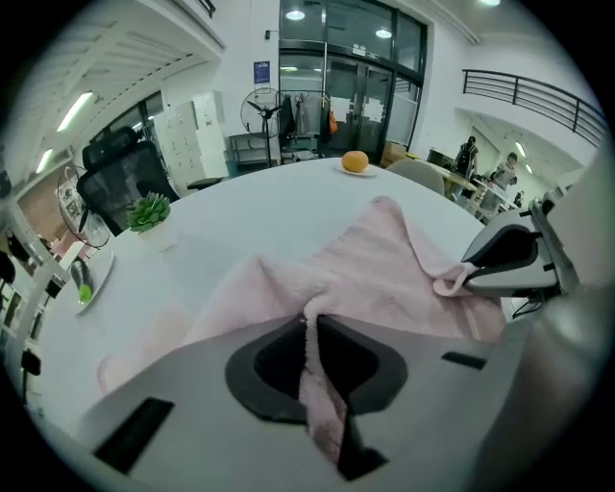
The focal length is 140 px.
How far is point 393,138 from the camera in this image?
294.3cm

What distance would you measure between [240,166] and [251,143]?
51.4 cm

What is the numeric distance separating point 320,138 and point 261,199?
10.799 ft

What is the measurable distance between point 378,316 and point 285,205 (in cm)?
22.7

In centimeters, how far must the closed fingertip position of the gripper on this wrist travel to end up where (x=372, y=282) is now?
7.1

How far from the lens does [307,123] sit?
2415 mm

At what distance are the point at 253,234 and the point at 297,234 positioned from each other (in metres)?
0.065

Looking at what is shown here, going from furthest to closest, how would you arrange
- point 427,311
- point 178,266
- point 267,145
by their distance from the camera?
point 267,145 → point 178,266 → point 427,311

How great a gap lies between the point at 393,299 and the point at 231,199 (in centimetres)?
32.9

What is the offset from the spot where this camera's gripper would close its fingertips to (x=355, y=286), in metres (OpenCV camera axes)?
(0.040, -0.010, 0.032)

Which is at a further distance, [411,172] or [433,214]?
[411,172]

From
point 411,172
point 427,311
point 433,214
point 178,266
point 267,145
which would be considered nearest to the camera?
point 427,311

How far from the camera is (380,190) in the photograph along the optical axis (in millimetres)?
332

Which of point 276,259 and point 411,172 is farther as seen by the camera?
point 411,172

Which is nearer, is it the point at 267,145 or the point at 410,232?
the point at 410,232

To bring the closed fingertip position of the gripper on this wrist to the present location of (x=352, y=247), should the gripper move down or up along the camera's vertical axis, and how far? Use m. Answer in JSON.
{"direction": "up", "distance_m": 0.050}

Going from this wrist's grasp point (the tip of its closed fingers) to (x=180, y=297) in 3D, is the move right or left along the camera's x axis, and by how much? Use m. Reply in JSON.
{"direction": "left", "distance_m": 0.153}

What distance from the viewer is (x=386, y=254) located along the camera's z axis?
0.168 meters

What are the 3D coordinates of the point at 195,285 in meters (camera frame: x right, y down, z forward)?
(-0.131, 0.048, 0.140)

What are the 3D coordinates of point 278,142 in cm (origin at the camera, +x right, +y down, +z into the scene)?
(-60.0, -206.4, 252.8)

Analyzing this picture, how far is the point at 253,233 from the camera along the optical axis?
0.206m

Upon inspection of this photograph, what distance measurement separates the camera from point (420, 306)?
0.128 m

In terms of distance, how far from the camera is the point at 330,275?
14.9 cm

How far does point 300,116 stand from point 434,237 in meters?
3.276

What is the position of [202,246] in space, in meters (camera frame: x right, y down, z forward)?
(-0.154, 0.002, 0.183)

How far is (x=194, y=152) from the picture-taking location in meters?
2.005

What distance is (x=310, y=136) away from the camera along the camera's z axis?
2710 mm
